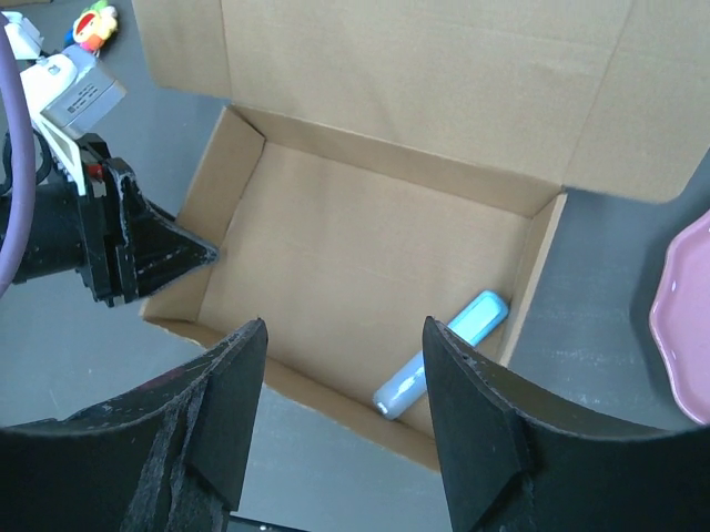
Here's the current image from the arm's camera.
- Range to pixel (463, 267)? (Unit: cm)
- 33.0 cm
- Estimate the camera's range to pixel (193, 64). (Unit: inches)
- 11.9 in
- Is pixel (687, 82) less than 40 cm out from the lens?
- yep
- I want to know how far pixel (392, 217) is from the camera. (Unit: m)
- 0.353 m
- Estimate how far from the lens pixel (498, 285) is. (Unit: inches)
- 12.6 in
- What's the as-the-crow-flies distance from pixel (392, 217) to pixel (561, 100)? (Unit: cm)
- 15.1 cm
